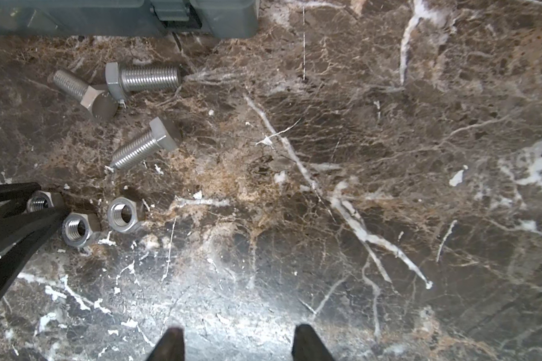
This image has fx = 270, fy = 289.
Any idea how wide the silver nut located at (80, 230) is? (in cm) 2.9cm
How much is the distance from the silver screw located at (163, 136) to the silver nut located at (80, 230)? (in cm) 10.5cm
